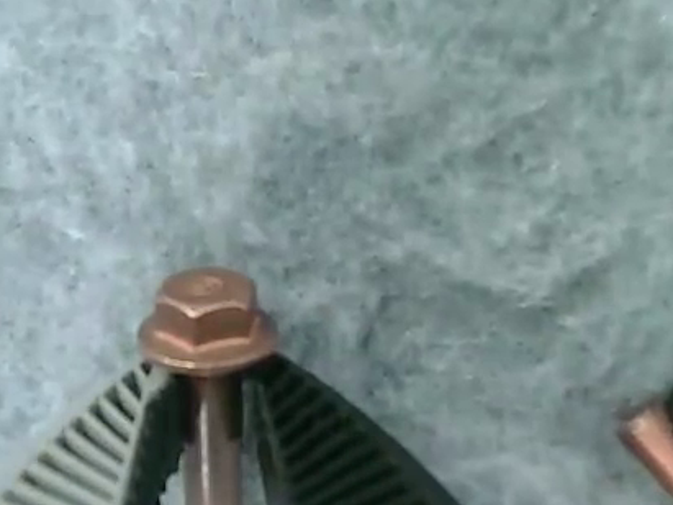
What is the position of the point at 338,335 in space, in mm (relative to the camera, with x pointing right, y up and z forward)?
(0, -14, 125)

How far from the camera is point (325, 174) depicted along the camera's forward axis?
0.118 meters

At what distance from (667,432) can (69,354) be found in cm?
10.4

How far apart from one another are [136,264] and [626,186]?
8.2 cm

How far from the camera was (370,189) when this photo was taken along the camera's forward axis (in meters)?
0.120

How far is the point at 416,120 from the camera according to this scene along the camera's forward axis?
0.391ft

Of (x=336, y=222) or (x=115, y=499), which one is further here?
(x=336, y=222)

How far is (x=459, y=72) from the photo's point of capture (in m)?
0.119

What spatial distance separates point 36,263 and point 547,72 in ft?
0.283

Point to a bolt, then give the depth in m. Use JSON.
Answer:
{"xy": [210, 333], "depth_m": 0.107}

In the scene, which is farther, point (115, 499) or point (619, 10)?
point (619, 10)

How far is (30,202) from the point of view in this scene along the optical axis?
0.112 m

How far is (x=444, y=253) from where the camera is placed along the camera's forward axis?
0.411ft

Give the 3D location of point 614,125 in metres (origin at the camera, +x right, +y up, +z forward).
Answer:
(0.045, 0.020, 0.126)

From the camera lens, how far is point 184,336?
4.23 inches

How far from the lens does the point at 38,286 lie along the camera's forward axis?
0.115 m

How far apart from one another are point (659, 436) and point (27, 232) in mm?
113

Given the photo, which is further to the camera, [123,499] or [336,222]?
[336,222]
